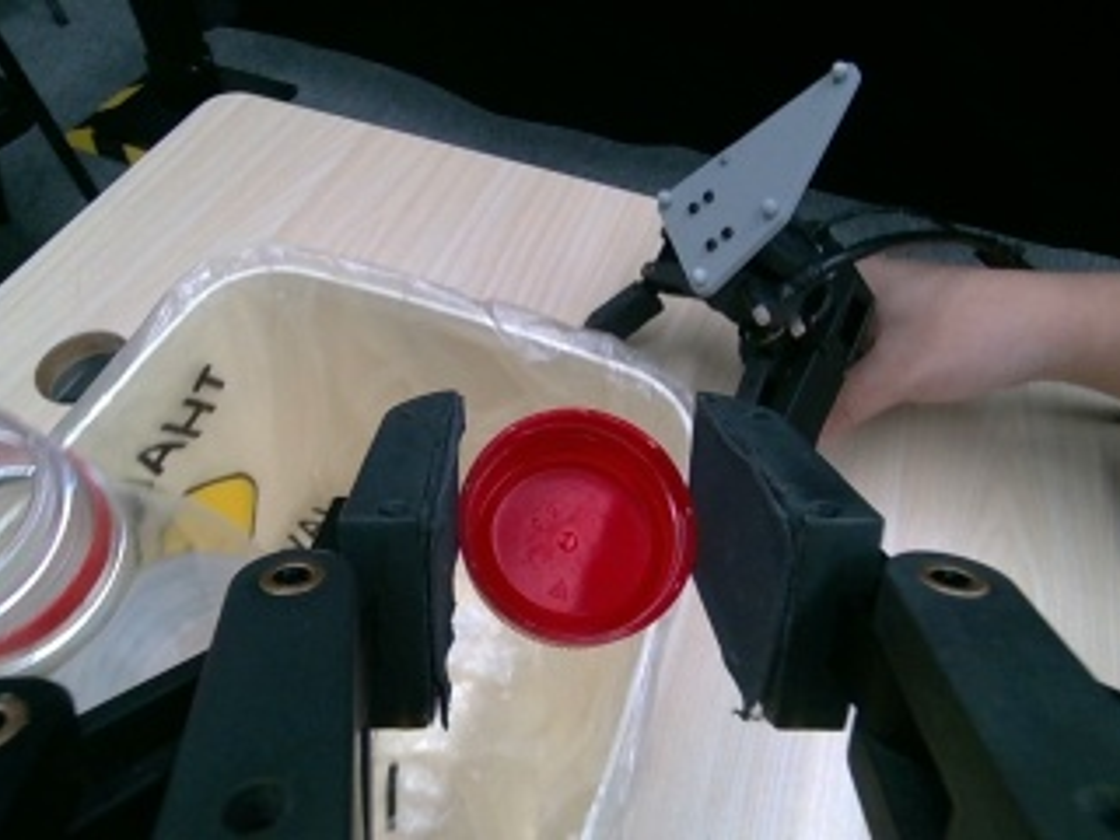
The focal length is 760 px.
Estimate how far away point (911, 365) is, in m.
0.31
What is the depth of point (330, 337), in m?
0.26
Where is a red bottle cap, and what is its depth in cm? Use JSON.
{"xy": [572, 505], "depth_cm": 9.8}
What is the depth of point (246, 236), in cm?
45.6
